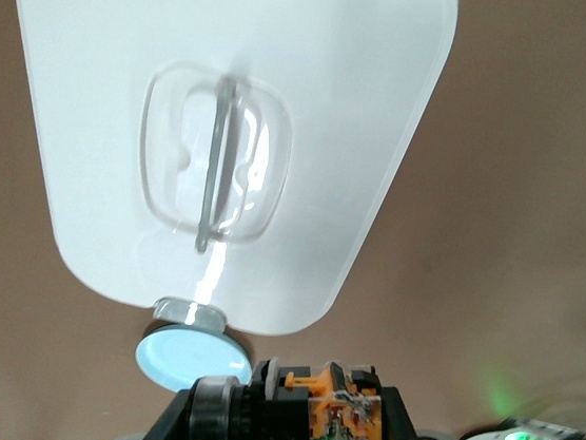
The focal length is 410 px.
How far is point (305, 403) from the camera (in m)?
0.131
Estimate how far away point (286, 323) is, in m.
0.380
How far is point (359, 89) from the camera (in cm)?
24.6
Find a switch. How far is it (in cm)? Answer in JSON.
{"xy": [292, 427], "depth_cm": 13.0}
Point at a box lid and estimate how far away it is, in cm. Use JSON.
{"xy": [323, 127], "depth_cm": 26.3}
